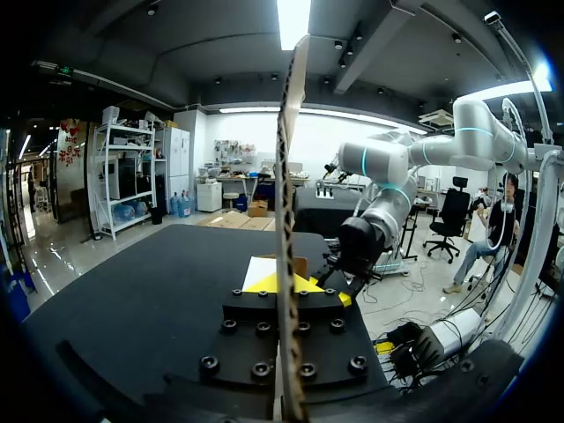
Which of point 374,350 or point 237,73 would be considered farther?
point 237,73

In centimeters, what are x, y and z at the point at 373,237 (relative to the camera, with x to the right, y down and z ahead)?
(15.4, 5.3, 29.1)

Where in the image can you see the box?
(291, 132)

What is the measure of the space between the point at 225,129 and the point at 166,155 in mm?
2028

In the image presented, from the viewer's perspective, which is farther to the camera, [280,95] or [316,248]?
[280,95]

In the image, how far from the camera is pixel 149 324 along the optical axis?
8.29 inches

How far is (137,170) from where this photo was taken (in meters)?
2.753

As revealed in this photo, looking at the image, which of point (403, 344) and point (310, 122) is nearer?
point (403, 344)

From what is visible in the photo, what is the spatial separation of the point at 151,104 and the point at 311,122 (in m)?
4.318

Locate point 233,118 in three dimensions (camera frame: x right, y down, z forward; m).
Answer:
(-1.437, -2.506, 4.737)

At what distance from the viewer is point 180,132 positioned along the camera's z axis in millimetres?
3622

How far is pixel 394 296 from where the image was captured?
51.54 inches

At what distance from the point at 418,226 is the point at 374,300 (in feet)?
9.809

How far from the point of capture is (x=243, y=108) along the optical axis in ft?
14.720

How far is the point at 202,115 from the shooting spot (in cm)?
440.2

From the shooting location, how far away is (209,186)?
3633 mm

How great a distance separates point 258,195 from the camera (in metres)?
4.434

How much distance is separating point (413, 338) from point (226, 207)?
13.495ft
